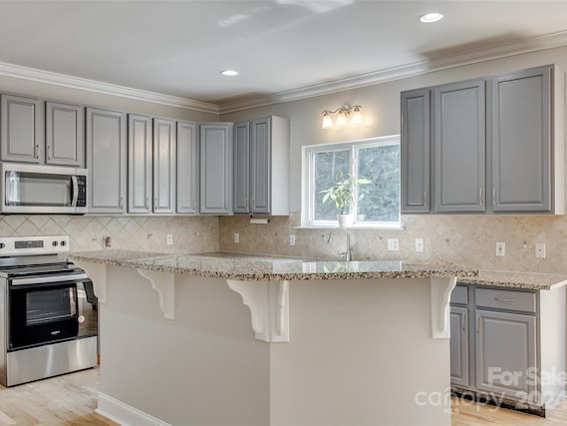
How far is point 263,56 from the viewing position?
4.00 m

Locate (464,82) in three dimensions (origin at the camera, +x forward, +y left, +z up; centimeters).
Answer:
(366, -134, 96)

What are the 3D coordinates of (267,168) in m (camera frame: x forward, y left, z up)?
(5.10, 0.17, 0.46)

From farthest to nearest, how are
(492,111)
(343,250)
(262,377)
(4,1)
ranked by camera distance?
(343,250) → (492,111) → (4,1) → (262,377)

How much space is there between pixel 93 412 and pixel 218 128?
3.15m

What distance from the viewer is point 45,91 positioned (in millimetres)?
4462

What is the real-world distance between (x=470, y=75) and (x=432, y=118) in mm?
537

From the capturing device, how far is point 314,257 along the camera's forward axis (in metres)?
5.04

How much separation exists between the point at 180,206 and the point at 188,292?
277 cm

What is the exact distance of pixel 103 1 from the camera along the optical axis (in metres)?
2.92

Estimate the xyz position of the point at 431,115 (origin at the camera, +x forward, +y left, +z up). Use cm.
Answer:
(383, -114, 75)

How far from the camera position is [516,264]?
148 inches

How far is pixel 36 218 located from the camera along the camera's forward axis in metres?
4.39

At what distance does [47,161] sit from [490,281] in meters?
3.62

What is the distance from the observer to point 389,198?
455cm

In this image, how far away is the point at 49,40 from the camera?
3.57m

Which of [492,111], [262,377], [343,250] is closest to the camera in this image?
[262,377]

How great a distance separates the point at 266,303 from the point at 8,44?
9.87 feet

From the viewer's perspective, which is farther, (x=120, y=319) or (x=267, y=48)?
(x=267, y=48)

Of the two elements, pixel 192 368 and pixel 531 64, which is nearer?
pixel 192 368

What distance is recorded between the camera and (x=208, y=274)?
2.01 metres

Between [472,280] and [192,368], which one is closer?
[192,368]

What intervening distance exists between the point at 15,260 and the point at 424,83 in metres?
3.85
